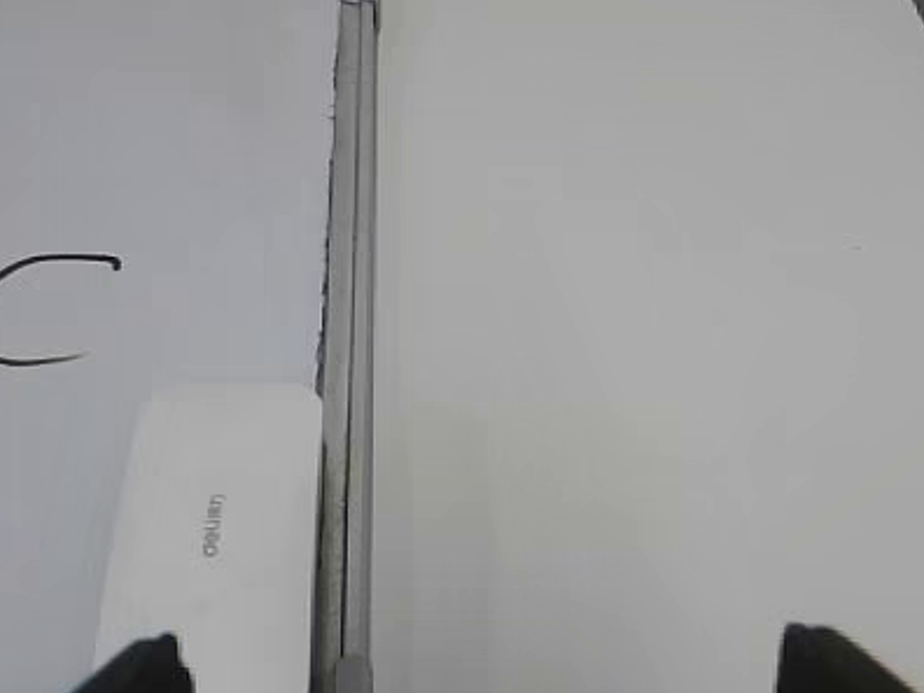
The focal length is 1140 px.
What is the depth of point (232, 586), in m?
0.35
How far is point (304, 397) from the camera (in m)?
0.40
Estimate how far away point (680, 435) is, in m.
0.43
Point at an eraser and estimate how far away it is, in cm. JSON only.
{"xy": [213, 561], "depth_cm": 35.7}
